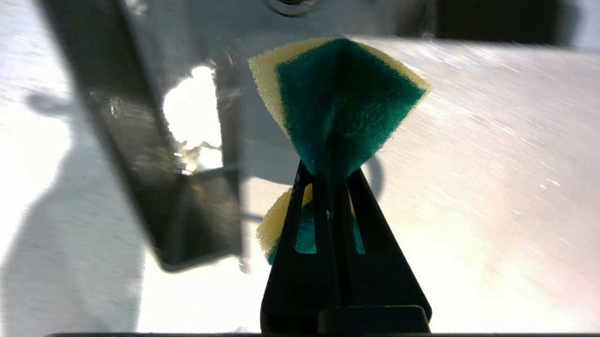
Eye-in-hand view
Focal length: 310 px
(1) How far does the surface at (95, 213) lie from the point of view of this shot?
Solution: Roughly 0.267 meters
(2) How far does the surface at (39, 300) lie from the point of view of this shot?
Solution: Roughly 0.283 meters
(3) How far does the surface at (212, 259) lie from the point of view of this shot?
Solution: Roughly 0.323 meters
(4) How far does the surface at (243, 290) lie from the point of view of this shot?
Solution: Roughly 0.347 meters
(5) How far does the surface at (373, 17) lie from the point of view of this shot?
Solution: Roughly 0.524 meters
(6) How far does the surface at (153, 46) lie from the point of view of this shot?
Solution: Roughly 0.430 meters
